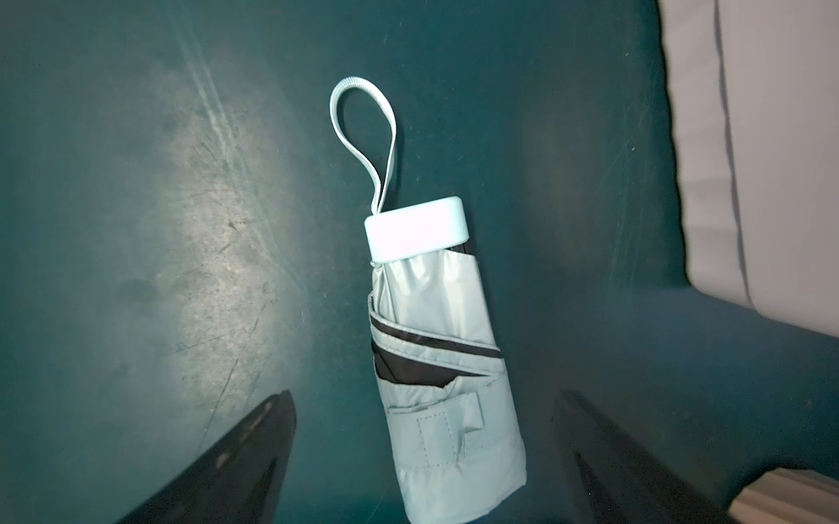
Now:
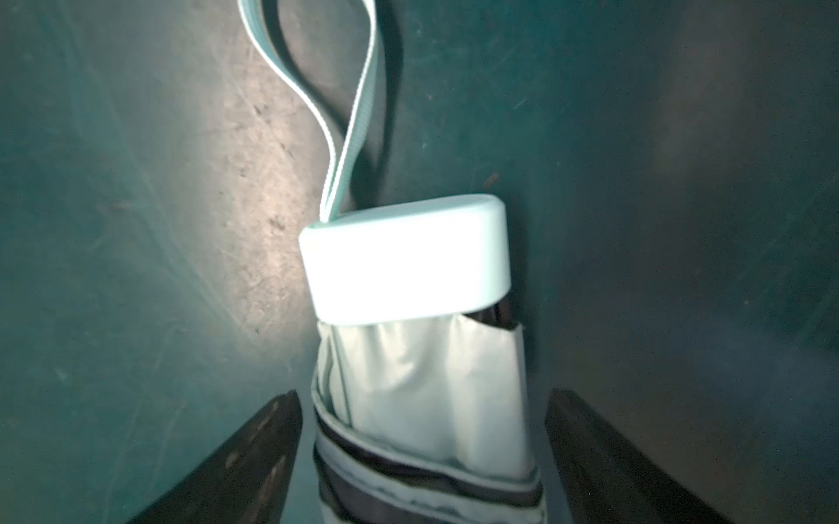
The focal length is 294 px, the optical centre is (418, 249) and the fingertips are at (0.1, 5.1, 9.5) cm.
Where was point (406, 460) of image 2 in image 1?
[429, 335]
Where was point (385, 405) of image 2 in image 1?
[416, 304]
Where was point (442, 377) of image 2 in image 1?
[442, 285]
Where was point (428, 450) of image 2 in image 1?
[439, 329]
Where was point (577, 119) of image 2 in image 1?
[488, 163]
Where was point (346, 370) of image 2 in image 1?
[394, 287]
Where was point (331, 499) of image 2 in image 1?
[388, 369]
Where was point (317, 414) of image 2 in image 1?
[374, 320]
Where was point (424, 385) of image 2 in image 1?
[433, 290]
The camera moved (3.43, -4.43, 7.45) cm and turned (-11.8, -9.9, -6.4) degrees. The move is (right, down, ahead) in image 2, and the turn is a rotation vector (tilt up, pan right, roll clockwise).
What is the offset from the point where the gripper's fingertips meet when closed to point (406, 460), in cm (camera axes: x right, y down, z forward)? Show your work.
Same point in image 1: (429, 335)
Lens distortion: small
Corrected for the turn = (429, 335) rotated by (11.8, 9.9, 6.4) degrees = (473, 277)
Disparity in y = 277 - 460 = -183 px
Pixels from centre = 277 - 249 = 28 px
Depth = (focal length * move down - pixels from centre * move ahead) / disparity = (294 * (-4.43) - 28 * 7.45) / (-183) = (-1302.42 - 208.6) / (-183) = -1511.02 / (-183) = 8.3 cm
Right of the camera: about -0.3 cm
Down from the camera: about 5.5 cm
From the fingertips = (right, down, depth) - fingertips = (-0.3, 5.5, 8.3) - (0.1, 5.1, 9.5) = (-0.4, 0.4, -1.2) cm
Between the fingers? yes
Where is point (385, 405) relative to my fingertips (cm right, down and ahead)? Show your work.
Same point in image 1: (416, 304)
Lens distortion: small
Corrected for the turn = (416, 304) rotated by (11.8, 9.9, 6.4) degrees = (464, 245)
Disparity in y = 245 - 405 = -160 px
Pixels from centre = 245 - 249 = -4 px
Depth = (focal length * move down - pixels from centre * move ahead) / disparity = (294 * (-4.43) - (-4) * 7.45) / (-160) = (-1302.42 - (-29.8)) / (-160) = -1272.62 / (-160) = 8.0 cm
Right of the camera: about -0.9 cm
Down from the camera: about 3.9 cm
From the fingertips = (right, down, depth) - fingertips = (-0.9, 3.9, 8.0) - (0.1, 5.1, 9.5) = (-1.0, -1.2, -1.5) cm
Between the fingers? maybe
